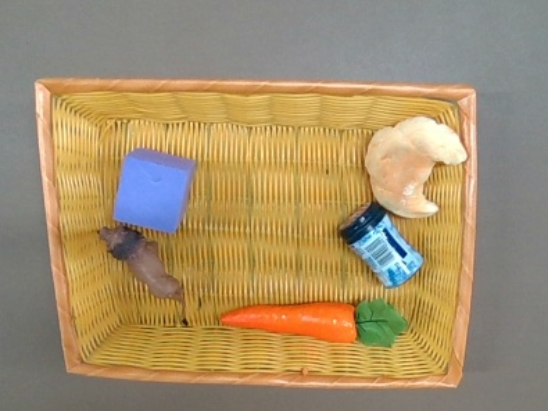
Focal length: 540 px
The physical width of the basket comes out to 394 mm.
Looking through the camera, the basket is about 537 mm away.
